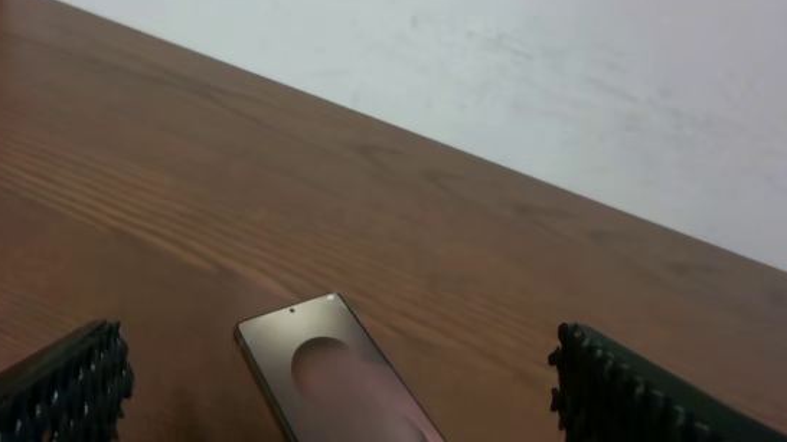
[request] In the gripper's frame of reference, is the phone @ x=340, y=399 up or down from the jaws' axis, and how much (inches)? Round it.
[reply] 6 inches down
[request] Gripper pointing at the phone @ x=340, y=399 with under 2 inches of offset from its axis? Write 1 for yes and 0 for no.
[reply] 0
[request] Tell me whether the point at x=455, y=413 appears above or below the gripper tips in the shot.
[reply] below
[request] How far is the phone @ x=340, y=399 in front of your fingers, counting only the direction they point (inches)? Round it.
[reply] 4 inches
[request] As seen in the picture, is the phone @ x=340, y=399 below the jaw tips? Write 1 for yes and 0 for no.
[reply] 1
